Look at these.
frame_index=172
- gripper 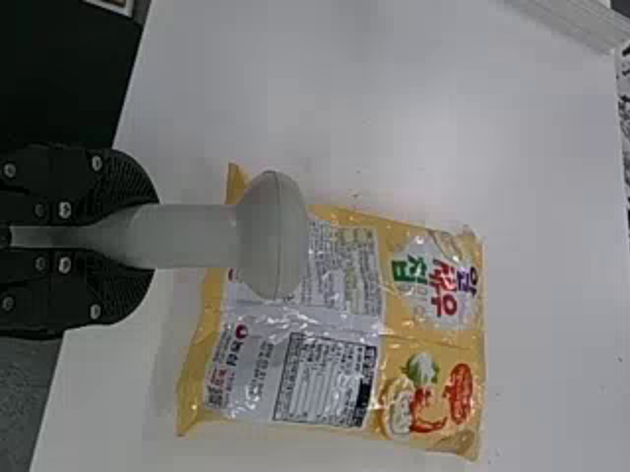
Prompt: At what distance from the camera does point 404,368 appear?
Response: 304 millimetres.

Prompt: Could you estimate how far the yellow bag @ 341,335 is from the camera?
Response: 288 millimetres.

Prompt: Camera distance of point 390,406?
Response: 299 millimetres.

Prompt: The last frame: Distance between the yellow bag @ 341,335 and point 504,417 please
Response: 234 millimetres.

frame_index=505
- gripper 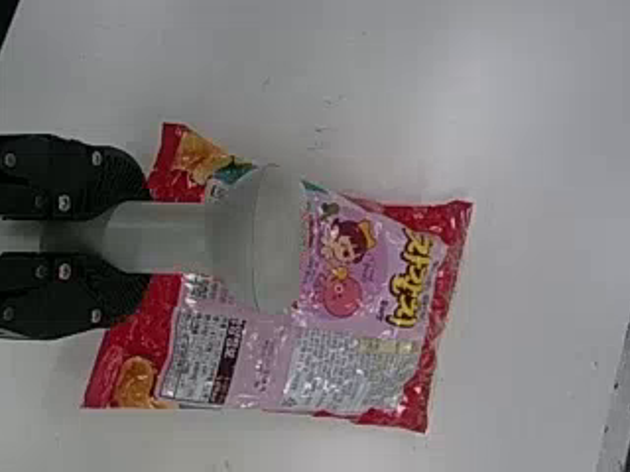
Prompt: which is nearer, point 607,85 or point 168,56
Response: Point 168,56.

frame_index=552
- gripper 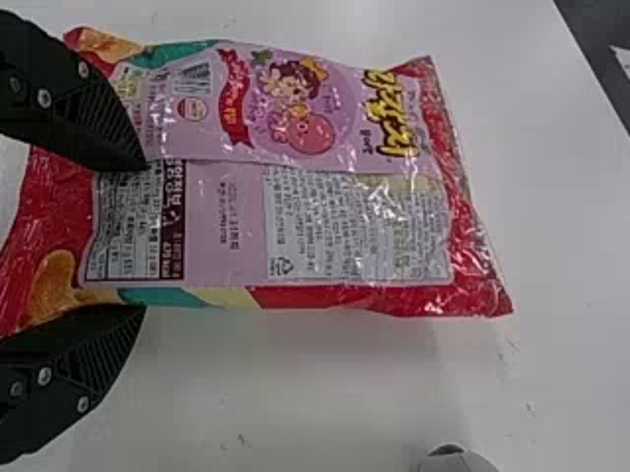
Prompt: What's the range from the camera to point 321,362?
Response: 220 millimetres.

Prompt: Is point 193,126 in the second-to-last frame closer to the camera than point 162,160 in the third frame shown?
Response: No.

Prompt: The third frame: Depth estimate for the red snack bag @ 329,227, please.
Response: 201 millimetres.

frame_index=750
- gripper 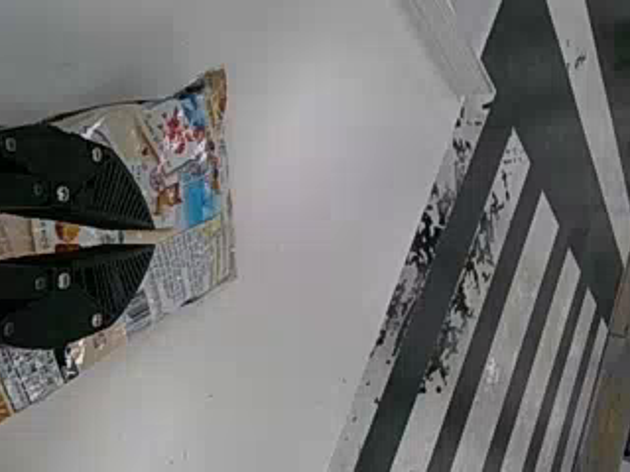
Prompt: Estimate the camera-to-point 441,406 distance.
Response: 2440 millimetres.

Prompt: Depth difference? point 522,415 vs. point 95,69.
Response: 3215 millimetres.

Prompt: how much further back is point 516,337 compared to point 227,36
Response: 2811 millimetres.

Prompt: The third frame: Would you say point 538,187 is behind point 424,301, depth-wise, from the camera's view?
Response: Yes.

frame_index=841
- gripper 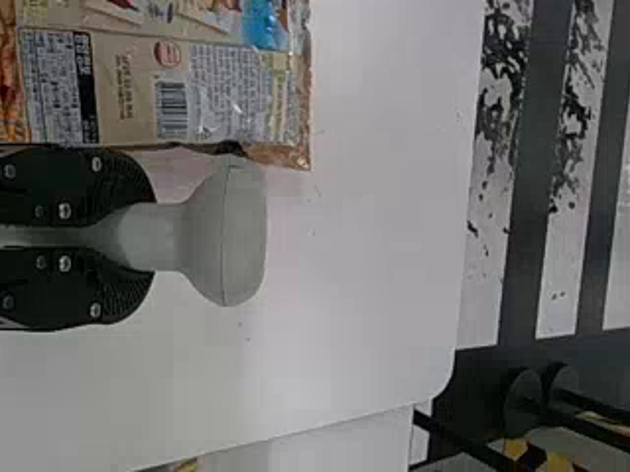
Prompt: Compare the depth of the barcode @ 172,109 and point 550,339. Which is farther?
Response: Point 550,339.

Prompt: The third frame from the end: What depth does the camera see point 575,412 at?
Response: 258 millimetres.

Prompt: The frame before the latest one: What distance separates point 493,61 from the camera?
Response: 2323 millimetres.

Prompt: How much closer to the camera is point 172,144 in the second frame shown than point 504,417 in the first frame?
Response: 164 millimetres.

